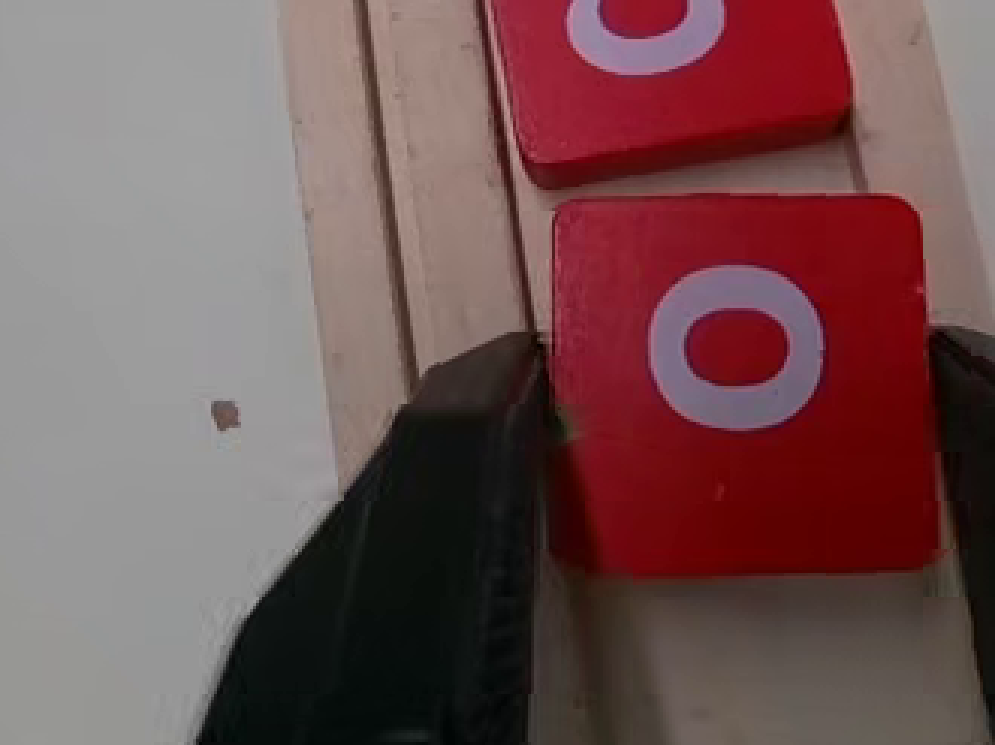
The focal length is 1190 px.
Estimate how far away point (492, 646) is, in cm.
6.7
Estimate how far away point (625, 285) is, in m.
0.095
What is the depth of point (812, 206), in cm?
9.6
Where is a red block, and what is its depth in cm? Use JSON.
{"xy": [743, 396], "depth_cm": 9.2}
